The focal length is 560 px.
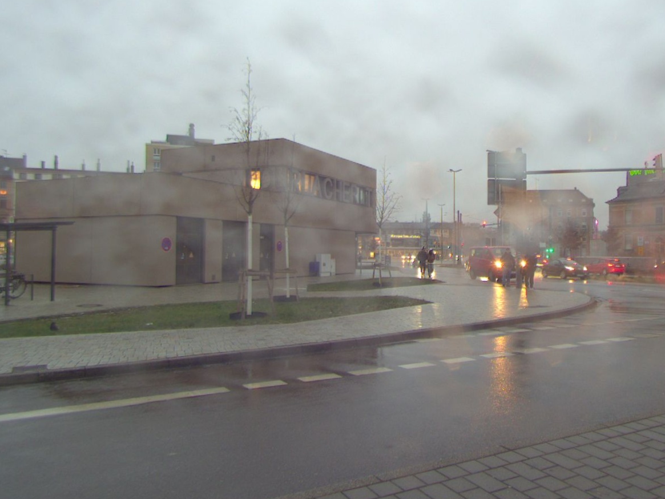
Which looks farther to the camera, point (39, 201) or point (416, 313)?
point (39, 201)

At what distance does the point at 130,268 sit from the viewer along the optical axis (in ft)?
78.6

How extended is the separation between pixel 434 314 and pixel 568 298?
5.82 meters

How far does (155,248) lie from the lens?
76.9 ft

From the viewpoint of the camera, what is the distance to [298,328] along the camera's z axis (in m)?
10.4

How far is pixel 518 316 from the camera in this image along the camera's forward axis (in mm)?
12216

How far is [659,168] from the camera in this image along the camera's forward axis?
27152mm

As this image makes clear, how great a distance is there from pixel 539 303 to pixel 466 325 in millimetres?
4384

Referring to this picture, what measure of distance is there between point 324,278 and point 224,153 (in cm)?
1013

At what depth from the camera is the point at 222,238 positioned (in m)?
27.7

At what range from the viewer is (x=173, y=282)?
77.6 ft

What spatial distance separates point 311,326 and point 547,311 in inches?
236

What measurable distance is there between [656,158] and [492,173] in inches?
355

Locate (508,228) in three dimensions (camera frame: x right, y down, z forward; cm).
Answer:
(819, -92, 2559)

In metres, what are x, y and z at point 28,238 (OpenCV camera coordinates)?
(-14.03, -0.51, 27.02)

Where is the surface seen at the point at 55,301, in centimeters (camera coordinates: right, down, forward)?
(-828, 149, 1746)

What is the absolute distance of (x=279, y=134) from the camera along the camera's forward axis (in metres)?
31.4

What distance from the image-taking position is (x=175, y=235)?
24799 millimetres

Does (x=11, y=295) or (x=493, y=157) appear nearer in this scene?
(x=11, y=295)

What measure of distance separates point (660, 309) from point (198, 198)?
1972 inches

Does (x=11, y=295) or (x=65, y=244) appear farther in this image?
(x=65, y=244)

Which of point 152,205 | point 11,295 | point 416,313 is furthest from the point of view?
point 152,205

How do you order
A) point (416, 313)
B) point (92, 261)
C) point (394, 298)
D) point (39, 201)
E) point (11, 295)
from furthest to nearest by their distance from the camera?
point (39, 201) → point (92, 261) → point (11, 295) → point (394, 298) → point (416, 313)
